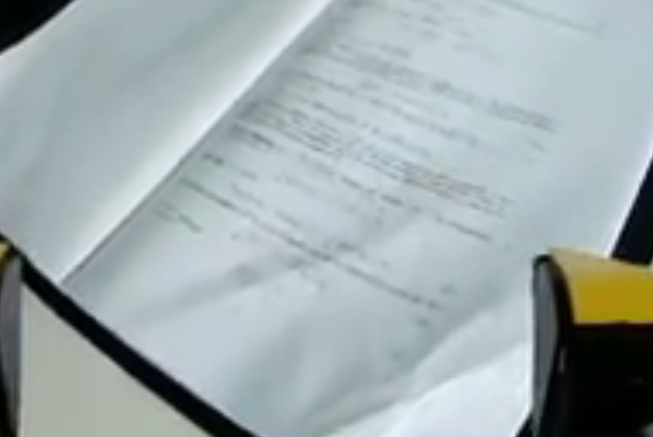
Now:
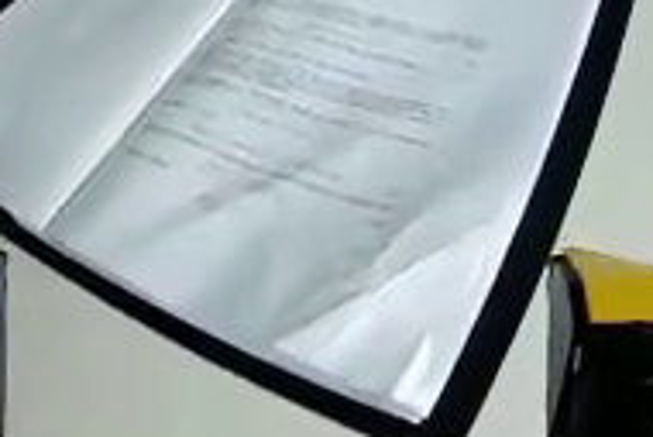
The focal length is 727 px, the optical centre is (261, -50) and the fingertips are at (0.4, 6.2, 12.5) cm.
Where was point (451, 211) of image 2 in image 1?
[505, 317]
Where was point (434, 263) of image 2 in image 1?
[481, 376]
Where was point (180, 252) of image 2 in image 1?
[209, 328]
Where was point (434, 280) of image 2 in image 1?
[478, 394]
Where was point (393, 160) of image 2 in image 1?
[447, 250]
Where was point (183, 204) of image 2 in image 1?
[217, 275]
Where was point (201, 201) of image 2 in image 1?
[236, 273]
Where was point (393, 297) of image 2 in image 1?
[433, 408]
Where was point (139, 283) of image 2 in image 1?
[164, 357]
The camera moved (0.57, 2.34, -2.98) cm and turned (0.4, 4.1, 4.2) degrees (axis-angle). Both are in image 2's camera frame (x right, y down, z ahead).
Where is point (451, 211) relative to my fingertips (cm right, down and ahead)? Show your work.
In image 1: (505, 317)
Lens distortion: too large to triangulate
Depth by eye: about 24.7 cm
Right of the camera: about 6.9 cm
Down from the camera: about 9.5 cm
From the fingertips = (right, down, depth) - fingertips = (6.9, 9.5, 24.7) - (0.4, 6.2, 12.5) = (6.5, 3.3, 12.2) cm
Between the fingers? no
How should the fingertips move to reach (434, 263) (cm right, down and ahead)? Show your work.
In image 1: (481, 376)
Lens distortion: too large to triangulate
Depth by eye: about 23.0 cm
Right of the camera: about 6.0 cm
Down from the camera: about 10.8 cm
From the fingertips = (right, down, depth) - fingertips = (6.0, 10.8, 23.0) - (0.4, 6.2, 12.5) = (5.6, 4.6, 10.5) cm
Between the fingers? no
